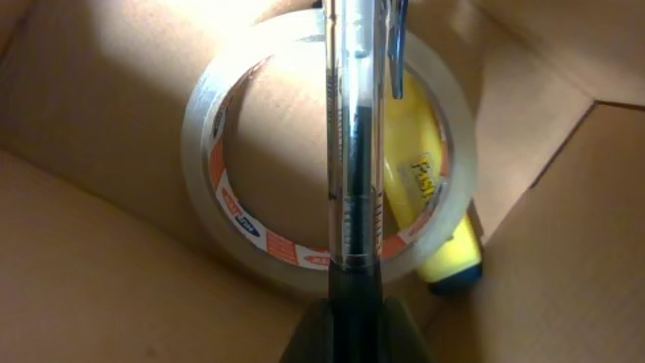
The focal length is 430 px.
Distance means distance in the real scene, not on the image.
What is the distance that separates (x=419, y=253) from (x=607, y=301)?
0.056 meters

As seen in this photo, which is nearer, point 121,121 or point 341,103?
point 341,103

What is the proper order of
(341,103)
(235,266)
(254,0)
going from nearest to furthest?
(341,103) < (254,0) < (235,266)

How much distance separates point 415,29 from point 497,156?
0.191 ft

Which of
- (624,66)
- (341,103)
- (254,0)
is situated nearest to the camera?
(341,103)

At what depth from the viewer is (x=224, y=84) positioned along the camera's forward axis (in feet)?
0.422

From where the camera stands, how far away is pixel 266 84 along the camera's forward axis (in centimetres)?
14.9

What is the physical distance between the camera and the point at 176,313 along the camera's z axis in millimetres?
128

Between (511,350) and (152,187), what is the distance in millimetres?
133

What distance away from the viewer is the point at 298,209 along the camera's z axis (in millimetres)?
161

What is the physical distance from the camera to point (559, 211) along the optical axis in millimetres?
145

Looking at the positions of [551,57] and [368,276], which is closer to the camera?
[368,276]

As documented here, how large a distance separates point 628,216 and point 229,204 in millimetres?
125

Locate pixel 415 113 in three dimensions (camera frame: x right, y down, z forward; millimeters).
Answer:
(31, -22, 139)

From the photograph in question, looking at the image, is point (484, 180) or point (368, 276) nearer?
point (368, 276)

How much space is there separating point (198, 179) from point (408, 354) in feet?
0.304

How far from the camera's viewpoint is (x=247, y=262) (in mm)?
149

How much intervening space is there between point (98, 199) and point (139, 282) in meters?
0.042

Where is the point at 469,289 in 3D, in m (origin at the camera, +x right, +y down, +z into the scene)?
(0.058, 0.043, 0.167)

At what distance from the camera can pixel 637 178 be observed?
123 millimetres

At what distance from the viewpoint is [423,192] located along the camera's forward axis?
148 millimetres

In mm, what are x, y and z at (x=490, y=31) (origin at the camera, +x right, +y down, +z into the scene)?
(60, -54, 149)

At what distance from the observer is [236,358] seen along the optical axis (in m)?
0.125
